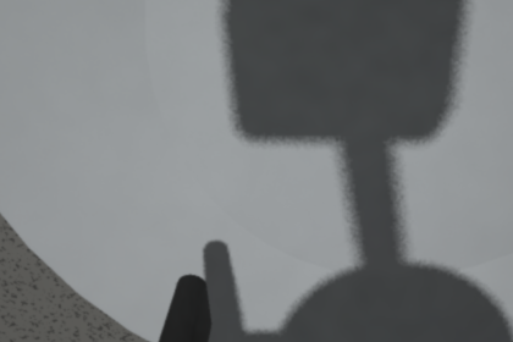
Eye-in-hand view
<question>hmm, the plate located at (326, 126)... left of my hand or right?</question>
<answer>left</answer>
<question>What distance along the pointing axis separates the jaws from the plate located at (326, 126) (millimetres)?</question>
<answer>29 mm</answer>
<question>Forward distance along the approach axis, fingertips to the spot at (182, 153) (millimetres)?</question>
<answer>31 mm</answer>
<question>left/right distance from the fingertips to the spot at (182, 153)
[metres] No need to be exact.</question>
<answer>0.06 m left</answer>
